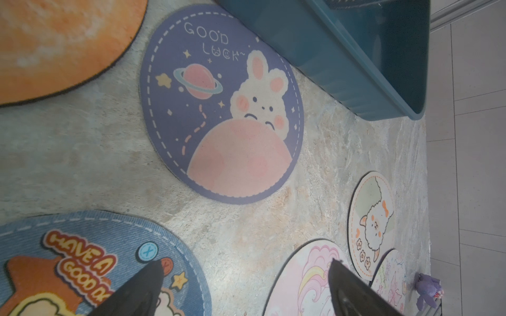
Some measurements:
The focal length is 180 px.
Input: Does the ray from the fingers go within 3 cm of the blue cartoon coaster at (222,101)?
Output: No.
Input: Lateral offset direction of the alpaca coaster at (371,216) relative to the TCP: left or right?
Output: Right, I think.
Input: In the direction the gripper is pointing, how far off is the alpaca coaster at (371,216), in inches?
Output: Estimated 6.8 in.
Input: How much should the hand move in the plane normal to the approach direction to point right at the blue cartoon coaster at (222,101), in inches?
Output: Shift 0.9 in left and 2.4 in up.
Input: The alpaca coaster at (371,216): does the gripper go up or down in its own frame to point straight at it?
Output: It's down.
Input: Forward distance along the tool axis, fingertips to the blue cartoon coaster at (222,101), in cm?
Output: 10.6 cm in the pointing direction.
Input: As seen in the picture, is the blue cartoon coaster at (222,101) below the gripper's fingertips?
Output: No.
